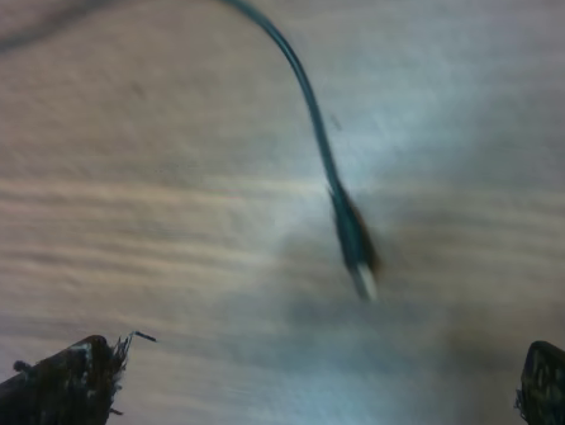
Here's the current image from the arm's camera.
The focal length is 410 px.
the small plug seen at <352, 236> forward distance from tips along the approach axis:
0.093 m
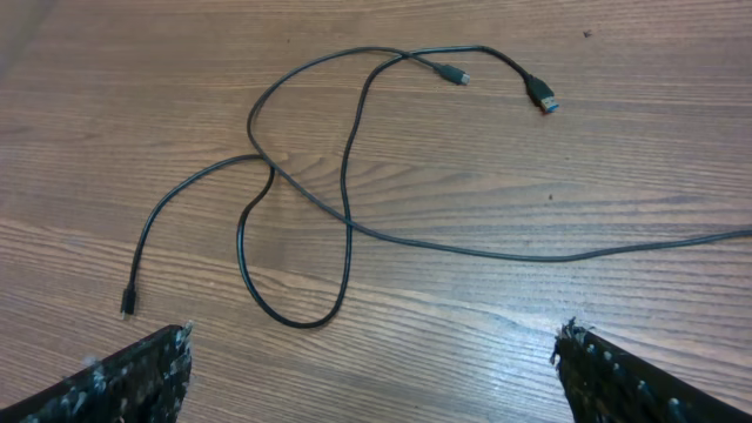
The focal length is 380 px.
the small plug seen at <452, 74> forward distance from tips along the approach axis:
0.352 m
